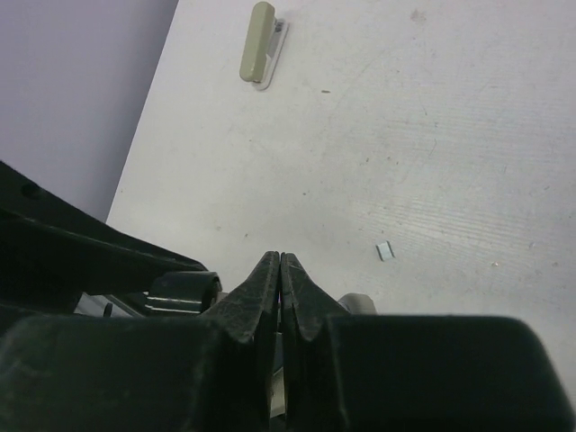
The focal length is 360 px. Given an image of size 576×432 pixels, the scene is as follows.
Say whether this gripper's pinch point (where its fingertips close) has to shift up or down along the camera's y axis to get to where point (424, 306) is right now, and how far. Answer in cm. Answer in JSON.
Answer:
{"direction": "down", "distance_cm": 6.7}

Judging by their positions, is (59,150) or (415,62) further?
(59,150)

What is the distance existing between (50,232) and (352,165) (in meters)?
0.32

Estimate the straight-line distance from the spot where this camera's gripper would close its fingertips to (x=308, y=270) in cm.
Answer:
26.2

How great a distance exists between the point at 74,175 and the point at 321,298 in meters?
0.69

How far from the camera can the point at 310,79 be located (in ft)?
1.51

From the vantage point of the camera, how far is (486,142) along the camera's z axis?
0.33 m

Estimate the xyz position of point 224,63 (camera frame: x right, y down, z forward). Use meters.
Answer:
(-0.098, -0.241, 0.563)

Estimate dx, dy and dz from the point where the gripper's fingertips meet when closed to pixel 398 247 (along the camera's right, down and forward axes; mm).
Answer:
(115, 15, 205)

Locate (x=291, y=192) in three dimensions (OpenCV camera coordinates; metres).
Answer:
(0.006, -0.028, 0.442)

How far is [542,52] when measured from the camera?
0.32 metres

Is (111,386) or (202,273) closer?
(111,386)

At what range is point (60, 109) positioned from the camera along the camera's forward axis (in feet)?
2.00

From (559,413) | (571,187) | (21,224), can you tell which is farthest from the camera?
(571,187)

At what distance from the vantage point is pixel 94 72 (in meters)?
0.64

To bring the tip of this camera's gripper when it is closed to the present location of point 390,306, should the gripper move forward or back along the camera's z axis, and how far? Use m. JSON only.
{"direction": "forward", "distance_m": 0.199}

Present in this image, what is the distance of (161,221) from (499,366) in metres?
0.59

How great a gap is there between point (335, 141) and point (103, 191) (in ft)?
1.66

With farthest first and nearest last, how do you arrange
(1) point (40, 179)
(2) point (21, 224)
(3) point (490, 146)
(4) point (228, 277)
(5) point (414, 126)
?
(1) point (40, 179)
(4) point (228, 277)
(5) point (414, 126)
(3) point (490, 146)
(2) point (21, 224)

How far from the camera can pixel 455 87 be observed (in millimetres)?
354

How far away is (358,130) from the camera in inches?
15.96

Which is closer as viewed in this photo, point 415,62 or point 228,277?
point 415,62

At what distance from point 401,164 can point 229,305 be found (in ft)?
1.05

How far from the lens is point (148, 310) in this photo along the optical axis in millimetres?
136

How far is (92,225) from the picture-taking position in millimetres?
149

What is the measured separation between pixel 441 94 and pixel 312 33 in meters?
0.20

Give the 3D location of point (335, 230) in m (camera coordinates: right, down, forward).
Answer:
(0.055, 0.018, 0.397)
